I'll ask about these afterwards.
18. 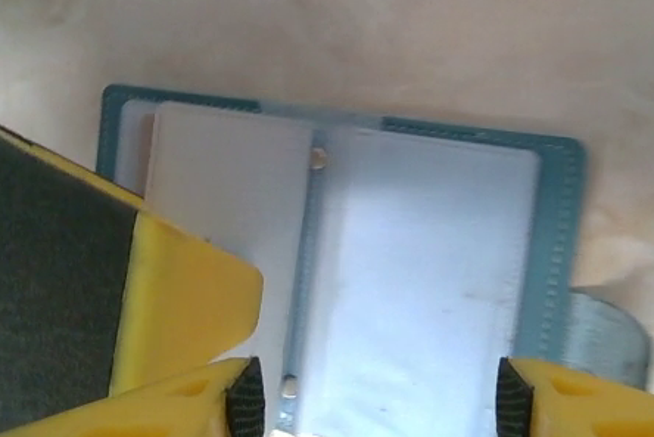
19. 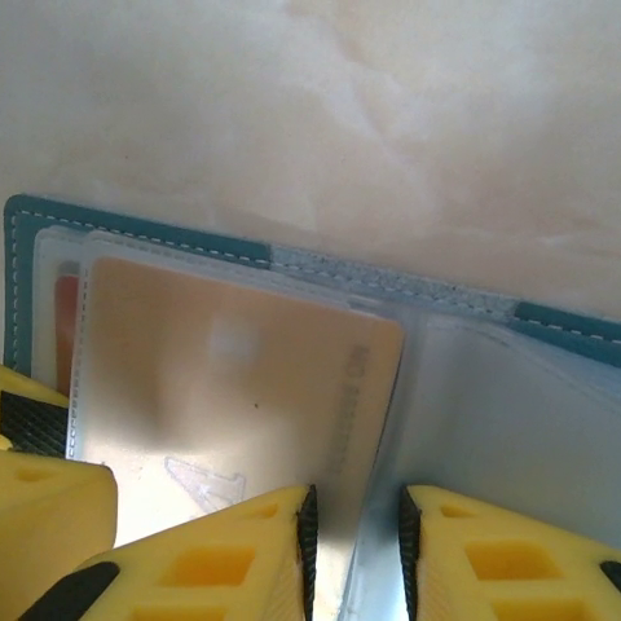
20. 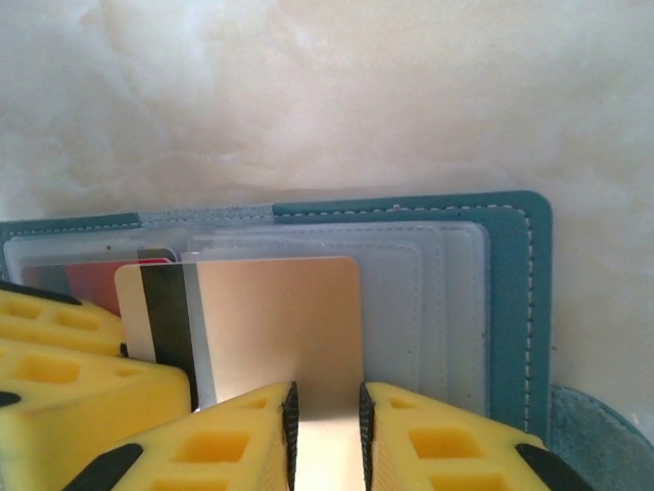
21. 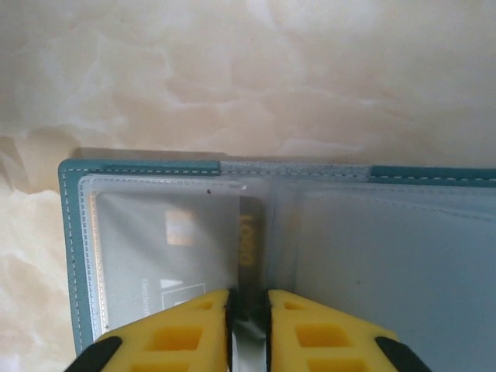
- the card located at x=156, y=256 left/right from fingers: 3.0 centimetres left
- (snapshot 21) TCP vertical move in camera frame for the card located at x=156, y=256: Up
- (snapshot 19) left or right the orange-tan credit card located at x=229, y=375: Left
